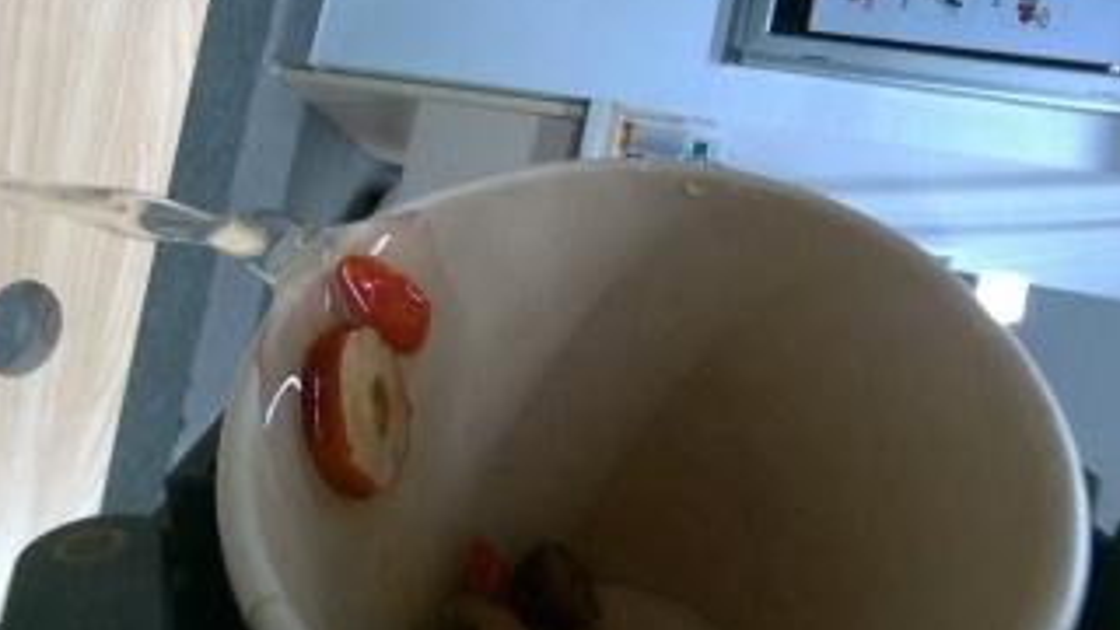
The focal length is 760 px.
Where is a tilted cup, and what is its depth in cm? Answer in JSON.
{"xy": [663, 446], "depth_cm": 13.9}
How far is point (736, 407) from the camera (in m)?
0.123
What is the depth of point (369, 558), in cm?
9.8
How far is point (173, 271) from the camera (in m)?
1.382
